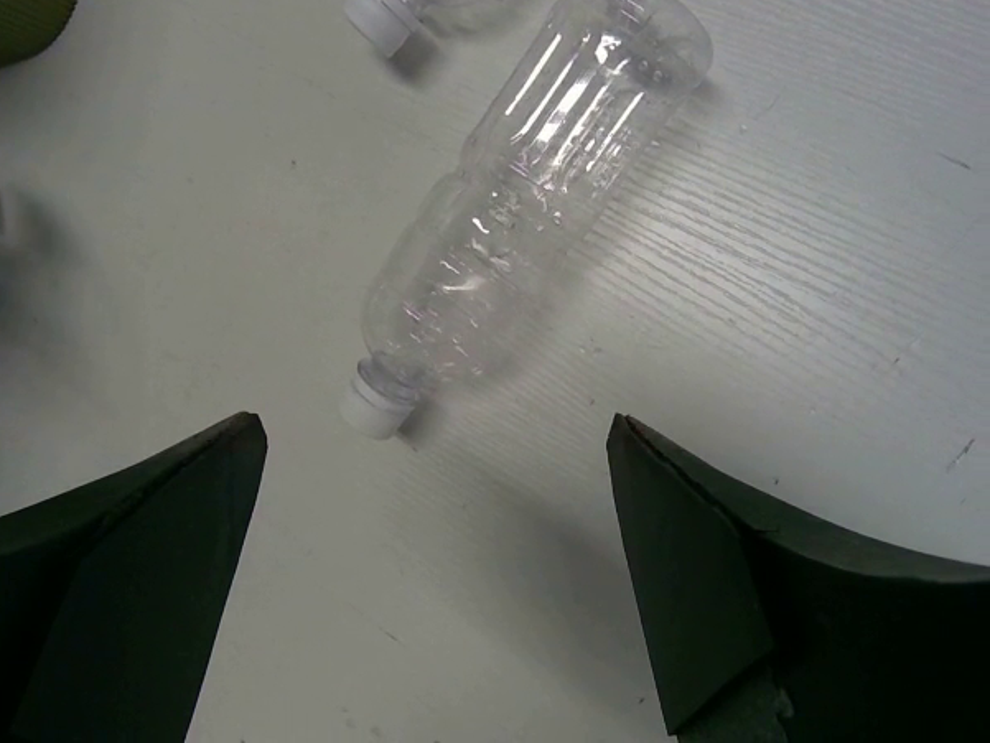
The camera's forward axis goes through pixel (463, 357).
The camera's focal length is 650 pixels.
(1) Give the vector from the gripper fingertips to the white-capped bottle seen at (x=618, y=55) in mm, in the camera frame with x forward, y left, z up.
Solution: 110, -69, 139
